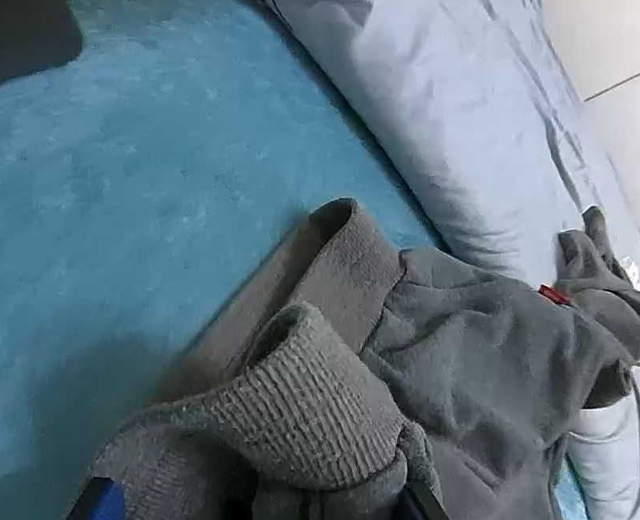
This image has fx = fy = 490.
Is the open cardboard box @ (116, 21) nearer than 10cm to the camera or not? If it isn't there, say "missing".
missing
Of the point at (97, 197) and the point at (489, 232), which is a longer way from the camera?
the point at (489, 232)
For this image, determine the depth of the grey fleece garment @ (474, 352). Use centimetres. No need to be exact. If it isn't there, say "missing".
~24cm
